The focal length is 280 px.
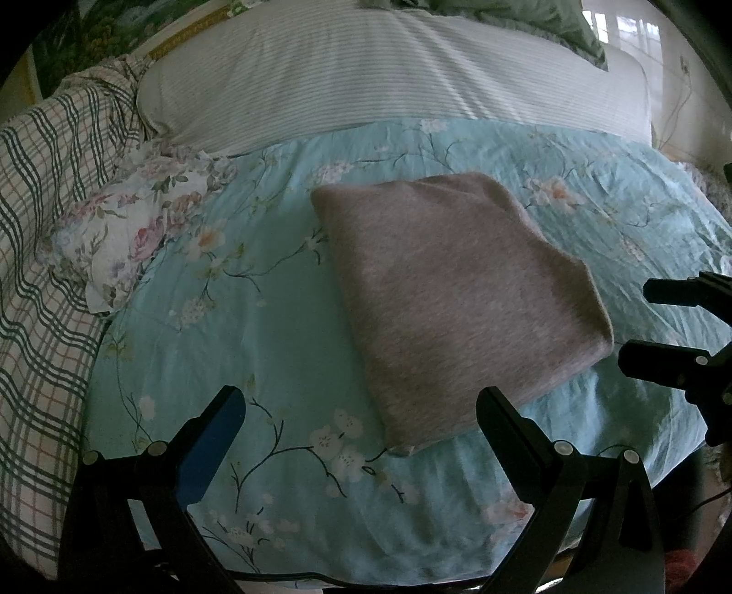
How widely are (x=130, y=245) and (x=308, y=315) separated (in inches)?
14.56

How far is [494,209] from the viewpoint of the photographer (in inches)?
10.72

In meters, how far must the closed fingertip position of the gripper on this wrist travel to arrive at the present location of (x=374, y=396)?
0.07

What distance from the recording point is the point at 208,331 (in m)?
0.29

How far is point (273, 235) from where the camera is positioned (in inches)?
14.81

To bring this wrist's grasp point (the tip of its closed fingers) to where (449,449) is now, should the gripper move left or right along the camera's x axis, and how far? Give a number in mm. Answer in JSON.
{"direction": "right", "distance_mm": 63}

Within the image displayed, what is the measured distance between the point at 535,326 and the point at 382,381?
0.13 metres

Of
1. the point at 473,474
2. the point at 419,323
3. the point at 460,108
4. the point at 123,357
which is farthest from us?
the point at 460,108

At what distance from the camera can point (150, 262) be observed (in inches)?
16.26

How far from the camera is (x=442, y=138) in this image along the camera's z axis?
0.47m

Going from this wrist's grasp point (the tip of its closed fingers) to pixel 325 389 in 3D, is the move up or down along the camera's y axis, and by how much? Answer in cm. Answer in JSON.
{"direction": "down", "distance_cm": 3.9}

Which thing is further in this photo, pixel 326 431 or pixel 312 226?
pixel 312 226

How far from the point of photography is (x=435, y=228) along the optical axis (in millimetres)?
260

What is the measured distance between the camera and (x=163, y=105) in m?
0.41

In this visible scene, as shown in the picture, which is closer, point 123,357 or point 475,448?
point 475,448

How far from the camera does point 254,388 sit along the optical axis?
0.787 feet

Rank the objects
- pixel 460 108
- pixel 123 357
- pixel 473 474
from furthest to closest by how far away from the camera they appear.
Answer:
pixel 460 108, pixel 123 357, pixel 473 474

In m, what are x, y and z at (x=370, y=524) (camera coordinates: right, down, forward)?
(0.006, 0.155, 0.151)

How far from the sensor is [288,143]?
1.768 feet

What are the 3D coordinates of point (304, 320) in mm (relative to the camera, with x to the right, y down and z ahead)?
(-59, 18, 280)

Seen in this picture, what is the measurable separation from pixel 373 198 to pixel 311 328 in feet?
0.52

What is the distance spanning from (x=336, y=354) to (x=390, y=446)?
0.323 ft

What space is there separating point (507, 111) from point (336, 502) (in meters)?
0.74

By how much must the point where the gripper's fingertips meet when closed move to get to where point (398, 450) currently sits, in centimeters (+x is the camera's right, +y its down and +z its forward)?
(2.6, 6.9, 4.6)

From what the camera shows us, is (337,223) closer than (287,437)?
No

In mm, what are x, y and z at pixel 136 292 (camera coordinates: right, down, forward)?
(-391, -17, 372)
